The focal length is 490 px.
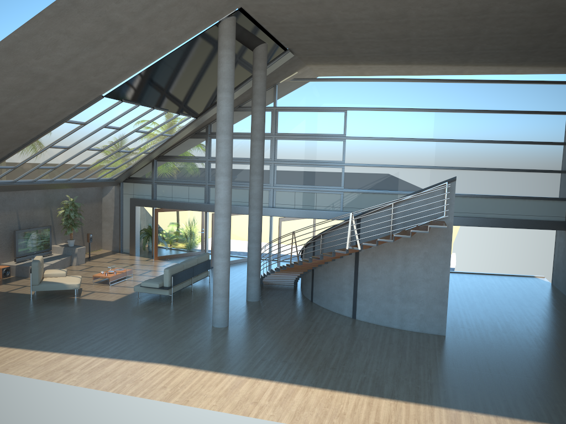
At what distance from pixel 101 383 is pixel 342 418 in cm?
404

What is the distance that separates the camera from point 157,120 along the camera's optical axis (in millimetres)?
14827

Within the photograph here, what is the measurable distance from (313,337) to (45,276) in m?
7.82

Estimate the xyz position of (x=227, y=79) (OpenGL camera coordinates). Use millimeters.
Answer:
(-1215, 2907, -10719)

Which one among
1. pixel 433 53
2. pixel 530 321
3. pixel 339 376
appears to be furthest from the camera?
pixel 433 53

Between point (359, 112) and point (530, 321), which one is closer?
point (530, 321)

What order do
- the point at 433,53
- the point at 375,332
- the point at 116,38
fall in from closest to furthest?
the point at 116,38 → the point at 375,332 → the point at 433,53

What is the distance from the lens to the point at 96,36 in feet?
29.7

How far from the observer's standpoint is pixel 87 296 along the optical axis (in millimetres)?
13446

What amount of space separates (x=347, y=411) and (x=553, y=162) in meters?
12.2

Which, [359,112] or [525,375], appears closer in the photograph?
[525,375]

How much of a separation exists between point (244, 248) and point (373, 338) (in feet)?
29.0

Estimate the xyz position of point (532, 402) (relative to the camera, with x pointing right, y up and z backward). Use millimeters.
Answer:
(4109, -3144, -8070)

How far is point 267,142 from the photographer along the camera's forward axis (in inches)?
675

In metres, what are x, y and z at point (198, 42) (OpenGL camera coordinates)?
(-1.91, 3.83, -11.09)

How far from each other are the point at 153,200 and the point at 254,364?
1096 cm

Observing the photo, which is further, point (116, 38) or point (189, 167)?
point (189, 167)

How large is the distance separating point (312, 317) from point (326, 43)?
7.35 m

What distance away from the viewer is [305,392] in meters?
8.15

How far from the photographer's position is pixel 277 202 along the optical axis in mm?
17215

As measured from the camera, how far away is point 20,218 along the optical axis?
1615cm

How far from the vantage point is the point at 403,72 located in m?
17.0

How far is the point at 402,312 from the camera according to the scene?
11489mm
